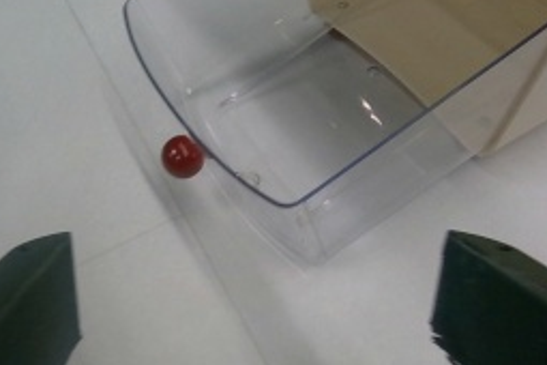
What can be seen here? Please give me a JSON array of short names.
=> ["clear plastic drawer or bin", "red ball-shaped knob", "beige piece", "pale surface", "two dark gripper fingers"]
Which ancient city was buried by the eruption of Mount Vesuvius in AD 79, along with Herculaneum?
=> Pompeii
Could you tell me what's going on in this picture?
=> A clear plastic drawer or bin sits on a pale, whitish surface, with a shiny red ball-shaped knob at its front edge. A beige piece is at the upper right, partly seen through the clear plastic. Two dark gripper fingers show at the lower left and right edges.
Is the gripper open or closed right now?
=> It's open
